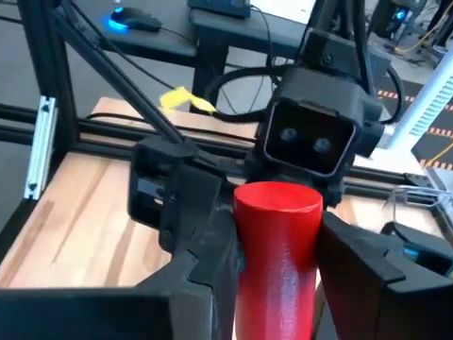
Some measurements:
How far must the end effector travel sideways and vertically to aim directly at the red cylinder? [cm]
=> left 0.3 cm, up 1.5 cm
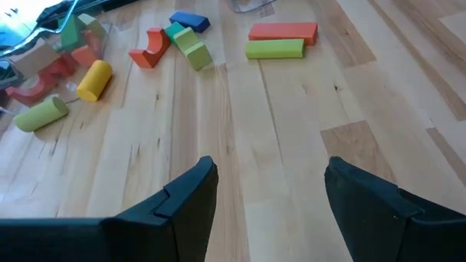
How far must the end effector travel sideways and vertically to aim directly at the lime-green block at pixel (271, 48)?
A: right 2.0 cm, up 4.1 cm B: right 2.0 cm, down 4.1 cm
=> A
